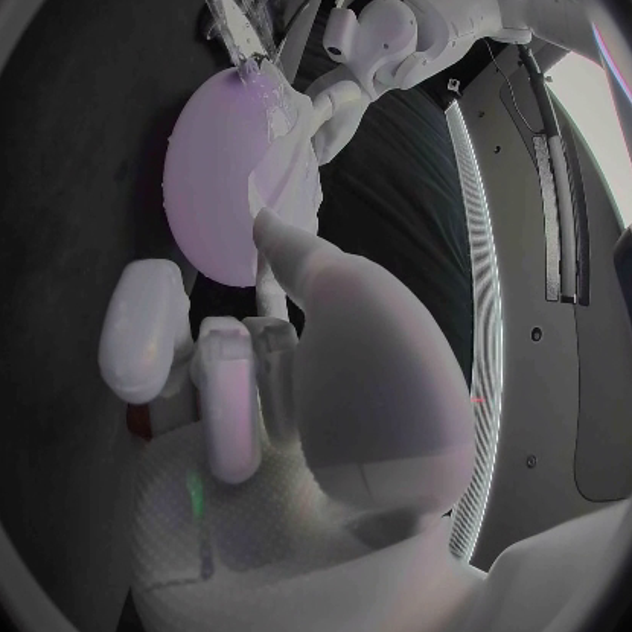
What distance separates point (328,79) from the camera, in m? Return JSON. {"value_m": 0.206}
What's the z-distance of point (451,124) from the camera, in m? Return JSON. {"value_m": 1.572}
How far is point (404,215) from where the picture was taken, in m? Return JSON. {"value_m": 1.032}
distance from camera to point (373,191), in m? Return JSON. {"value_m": 0.959}
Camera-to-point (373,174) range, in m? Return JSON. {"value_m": 0.977}
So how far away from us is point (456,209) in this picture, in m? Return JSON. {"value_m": 1.310}
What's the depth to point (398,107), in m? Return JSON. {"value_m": 1.219}
